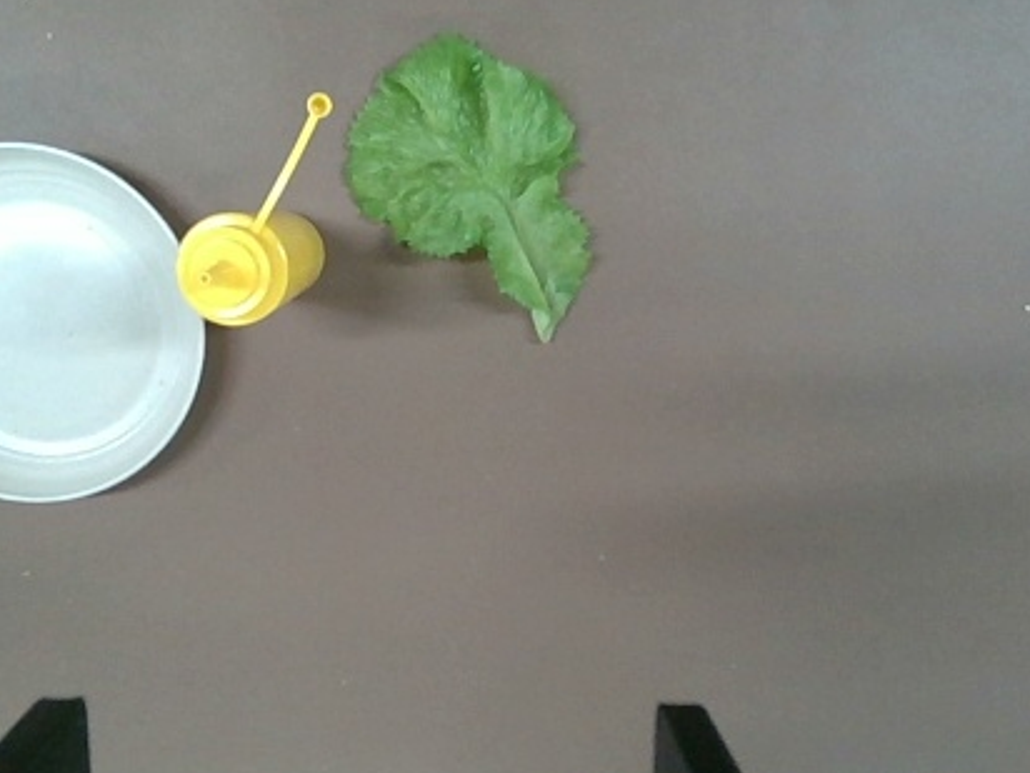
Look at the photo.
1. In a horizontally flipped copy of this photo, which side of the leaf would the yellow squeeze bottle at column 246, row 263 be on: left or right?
right
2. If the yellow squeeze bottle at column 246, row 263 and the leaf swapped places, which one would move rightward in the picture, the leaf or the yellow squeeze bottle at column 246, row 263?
the yellow squeeze bottle
